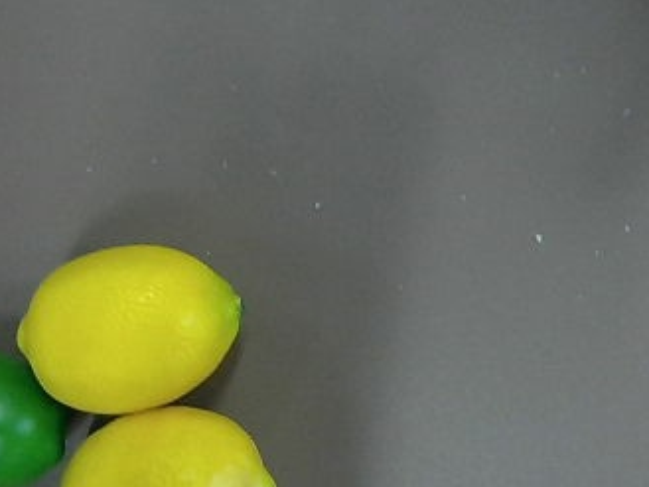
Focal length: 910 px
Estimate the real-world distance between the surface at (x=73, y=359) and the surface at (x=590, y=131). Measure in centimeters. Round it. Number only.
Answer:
23
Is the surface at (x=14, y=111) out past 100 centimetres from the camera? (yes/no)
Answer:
No
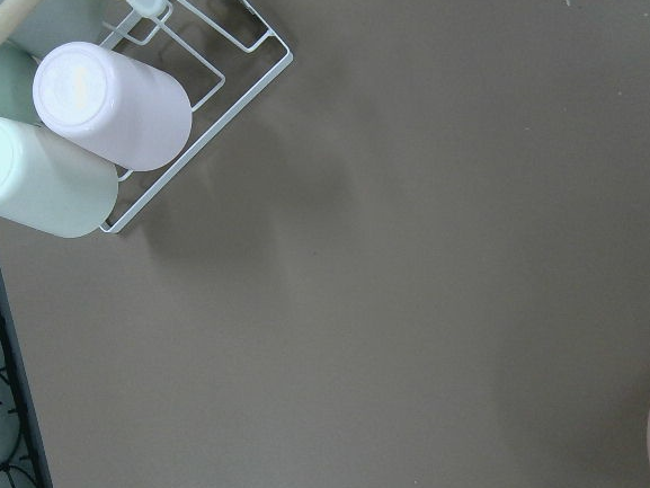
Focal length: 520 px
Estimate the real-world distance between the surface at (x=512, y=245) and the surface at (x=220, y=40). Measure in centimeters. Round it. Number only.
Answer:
30
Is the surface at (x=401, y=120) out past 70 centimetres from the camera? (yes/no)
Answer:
No
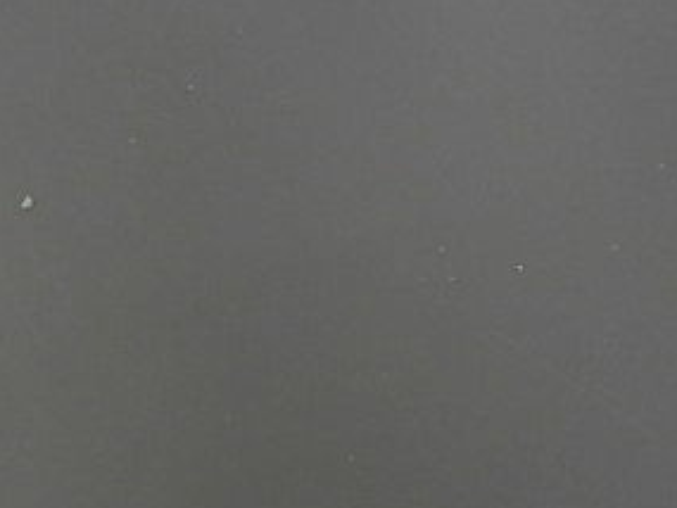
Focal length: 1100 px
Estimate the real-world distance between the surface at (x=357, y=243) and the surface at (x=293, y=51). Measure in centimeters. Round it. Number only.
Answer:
7
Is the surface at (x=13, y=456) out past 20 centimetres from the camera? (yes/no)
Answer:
Yes
